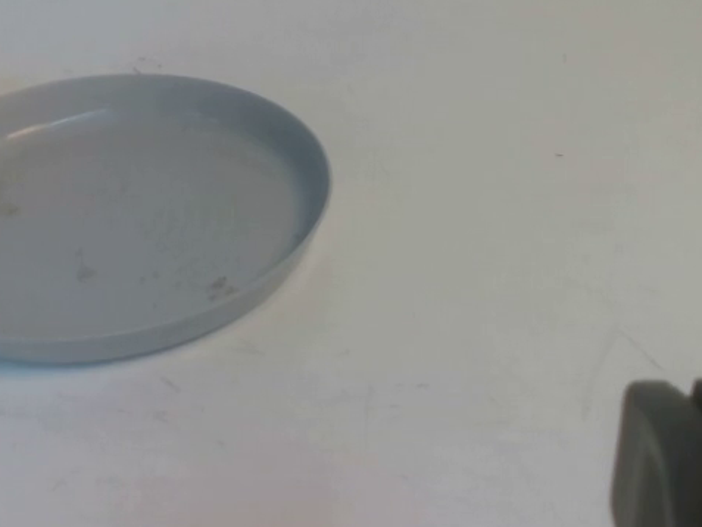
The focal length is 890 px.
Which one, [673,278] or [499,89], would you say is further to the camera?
[499,89]

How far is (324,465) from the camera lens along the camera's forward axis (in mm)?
287

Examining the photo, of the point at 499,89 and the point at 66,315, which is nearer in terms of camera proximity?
the point at 66,315

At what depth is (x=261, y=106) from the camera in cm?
41.7

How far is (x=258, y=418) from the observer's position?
0.302 m

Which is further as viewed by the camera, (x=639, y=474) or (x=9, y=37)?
(x=9, y=37)

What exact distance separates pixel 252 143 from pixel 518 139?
0.126 meters

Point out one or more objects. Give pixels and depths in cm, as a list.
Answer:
- grey-blue plate (106, 250): 36.2 cm

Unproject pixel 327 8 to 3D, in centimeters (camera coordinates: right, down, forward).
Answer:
(-1.4, -15.0, 53.1)

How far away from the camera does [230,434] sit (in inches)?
11.67

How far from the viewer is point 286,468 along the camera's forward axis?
28.6cm

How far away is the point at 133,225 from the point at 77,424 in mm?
101

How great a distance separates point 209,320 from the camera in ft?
1.062

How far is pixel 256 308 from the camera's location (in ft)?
1.121

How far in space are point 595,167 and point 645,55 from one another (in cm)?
11.3

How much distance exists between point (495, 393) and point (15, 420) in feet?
0.537

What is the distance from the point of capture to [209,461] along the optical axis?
289 mm

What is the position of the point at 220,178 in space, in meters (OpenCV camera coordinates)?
(-0.058, -0.038, 0.397)
